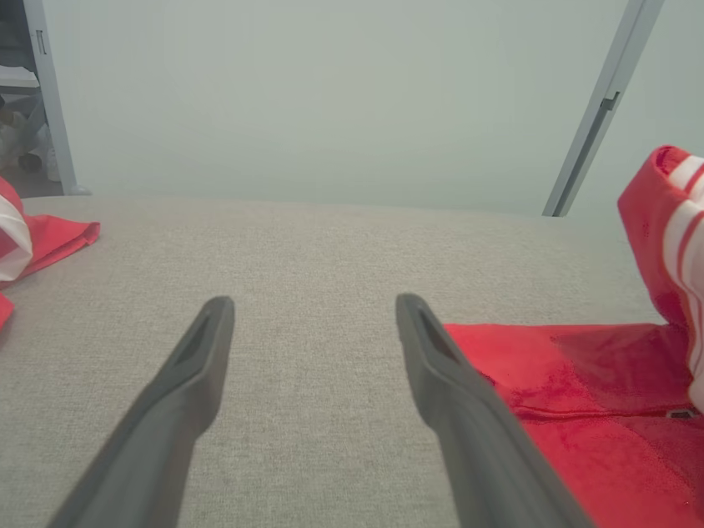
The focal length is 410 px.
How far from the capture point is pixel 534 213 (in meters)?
0.94

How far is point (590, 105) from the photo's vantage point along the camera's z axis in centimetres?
83.3

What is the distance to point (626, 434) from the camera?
0.25m

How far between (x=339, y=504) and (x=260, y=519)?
0.128 feet

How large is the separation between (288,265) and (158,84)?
536mm

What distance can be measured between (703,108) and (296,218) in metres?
0.92

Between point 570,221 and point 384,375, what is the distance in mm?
413

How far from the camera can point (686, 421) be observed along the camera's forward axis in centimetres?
25.8

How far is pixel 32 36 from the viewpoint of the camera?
0.62 metres

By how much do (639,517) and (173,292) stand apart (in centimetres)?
32.2

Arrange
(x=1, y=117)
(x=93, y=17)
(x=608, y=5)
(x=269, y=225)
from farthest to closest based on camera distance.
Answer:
1. (x=1, y=117)
2. (x=608, y=5)
3. (x=93, y=17)
4. (x=269, y=225)

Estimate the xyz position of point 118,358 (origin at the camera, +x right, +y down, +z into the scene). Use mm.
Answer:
(-148, 60, 246)

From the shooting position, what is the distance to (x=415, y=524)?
198 mm

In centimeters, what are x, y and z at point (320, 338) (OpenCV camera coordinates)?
(-2.2, 5.3, 28.6)

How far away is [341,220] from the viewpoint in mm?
467

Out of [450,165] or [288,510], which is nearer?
[288,510]

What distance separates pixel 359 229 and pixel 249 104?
42.5cm

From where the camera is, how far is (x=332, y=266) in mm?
367

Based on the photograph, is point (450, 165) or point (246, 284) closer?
point (246, 284)

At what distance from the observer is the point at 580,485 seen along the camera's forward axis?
0.22 meters

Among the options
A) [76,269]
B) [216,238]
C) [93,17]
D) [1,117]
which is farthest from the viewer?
[1,117]

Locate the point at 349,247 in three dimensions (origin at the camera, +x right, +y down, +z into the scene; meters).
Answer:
(-0.002, -0.016, 0.404)

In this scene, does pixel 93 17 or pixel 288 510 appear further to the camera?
pixel 93 17
